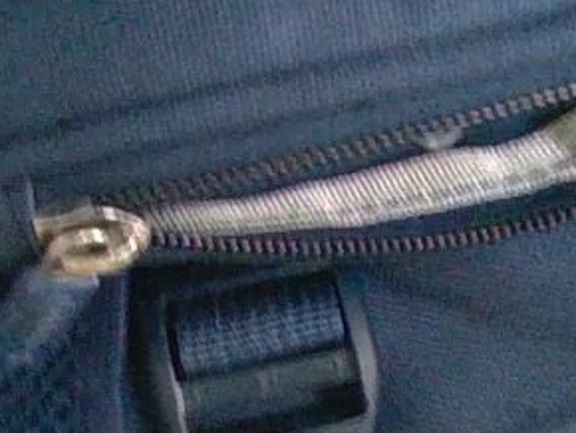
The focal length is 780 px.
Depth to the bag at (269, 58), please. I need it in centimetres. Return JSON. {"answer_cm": 8.6}
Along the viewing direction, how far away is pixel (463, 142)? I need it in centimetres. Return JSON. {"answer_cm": 10.5}
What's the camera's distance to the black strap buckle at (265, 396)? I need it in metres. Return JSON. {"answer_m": 0.110}
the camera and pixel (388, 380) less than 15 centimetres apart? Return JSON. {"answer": true}
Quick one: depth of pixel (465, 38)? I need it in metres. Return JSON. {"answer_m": 0.088}
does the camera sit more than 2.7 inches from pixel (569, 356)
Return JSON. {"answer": true}
